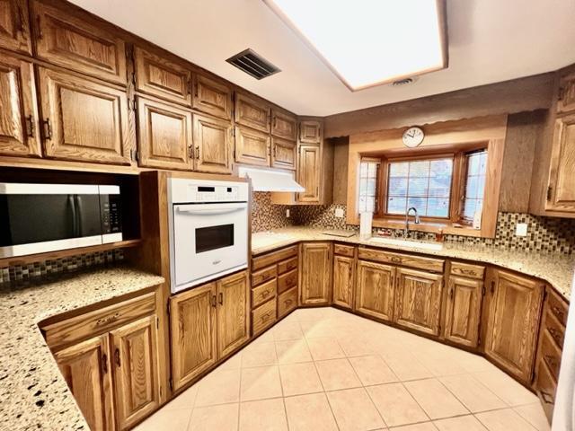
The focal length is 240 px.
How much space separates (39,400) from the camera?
1.97 ft

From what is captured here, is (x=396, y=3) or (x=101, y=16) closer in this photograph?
(x=396, y=3)

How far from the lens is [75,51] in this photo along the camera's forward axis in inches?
52.1

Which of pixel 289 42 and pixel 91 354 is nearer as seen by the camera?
pixel 91 354

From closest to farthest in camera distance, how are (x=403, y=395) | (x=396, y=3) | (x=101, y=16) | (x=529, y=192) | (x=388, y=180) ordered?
(x=396, y=3) < (x=101, y=16) < (x=403, y=395) < (x=529, y=192) < (x=388, y=180)

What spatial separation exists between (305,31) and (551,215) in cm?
231

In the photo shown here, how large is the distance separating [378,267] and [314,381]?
50.9 inches

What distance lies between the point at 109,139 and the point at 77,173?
329 millimetres

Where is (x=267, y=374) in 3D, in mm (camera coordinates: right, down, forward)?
(-160, 1260, 1886)

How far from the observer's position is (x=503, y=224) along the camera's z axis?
2332mm

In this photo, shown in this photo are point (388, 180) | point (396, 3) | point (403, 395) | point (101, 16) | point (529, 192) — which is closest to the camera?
point (396, 3)

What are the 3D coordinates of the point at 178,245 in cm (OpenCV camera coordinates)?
(-72, 20, 158)

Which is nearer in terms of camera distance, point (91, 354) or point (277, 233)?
point (91, 354)

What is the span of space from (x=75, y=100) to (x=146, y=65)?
510 mm

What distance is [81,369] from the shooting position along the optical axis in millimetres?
1205

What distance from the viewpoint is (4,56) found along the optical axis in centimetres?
113

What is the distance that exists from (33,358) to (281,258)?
194 cm

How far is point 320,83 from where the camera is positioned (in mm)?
2146

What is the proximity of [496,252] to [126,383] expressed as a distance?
3.09 metres

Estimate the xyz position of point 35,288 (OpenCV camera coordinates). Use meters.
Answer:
(-1.38, 0.40, 1.31)

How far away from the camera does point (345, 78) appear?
1.71m

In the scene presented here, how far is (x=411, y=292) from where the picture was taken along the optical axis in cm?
241

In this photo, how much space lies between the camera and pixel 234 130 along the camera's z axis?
7.33 feet
